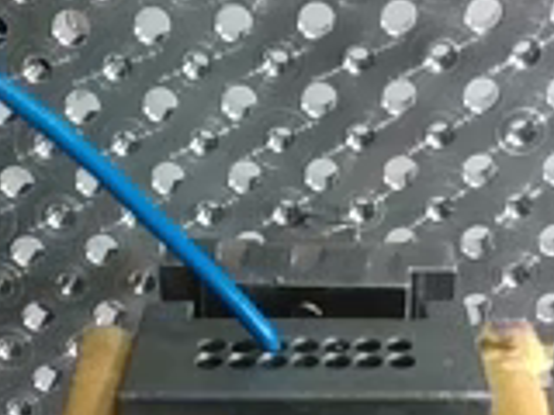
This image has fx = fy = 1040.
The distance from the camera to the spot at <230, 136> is 27.6 centimetres.
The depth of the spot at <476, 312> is 29.3 centimetres.
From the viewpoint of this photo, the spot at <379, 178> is 28.0 centimetres away.
